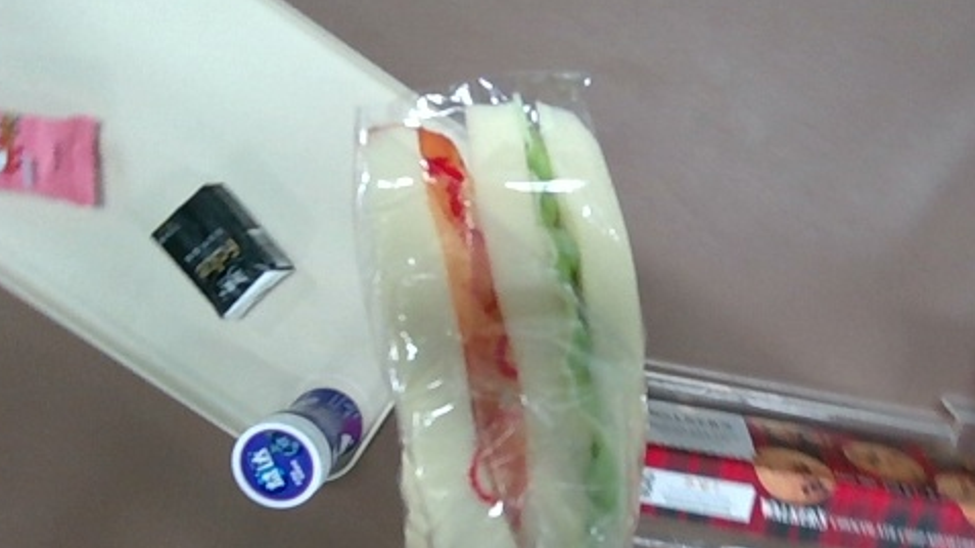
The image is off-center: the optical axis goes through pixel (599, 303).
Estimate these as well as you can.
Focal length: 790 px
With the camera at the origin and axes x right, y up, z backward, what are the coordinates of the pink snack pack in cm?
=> (-36.5, 9.3, -48.7)
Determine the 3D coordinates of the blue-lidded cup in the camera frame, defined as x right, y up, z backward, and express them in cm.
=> (-18.2, -8.7, -46.3)
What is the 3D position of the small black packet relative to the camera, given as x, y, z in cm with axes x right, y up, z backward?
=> (-23.9, 3.5, -49.9)
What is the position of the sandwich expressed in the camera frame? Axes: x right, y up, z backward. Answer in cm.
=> (-1.4, -1.6, -12.9)
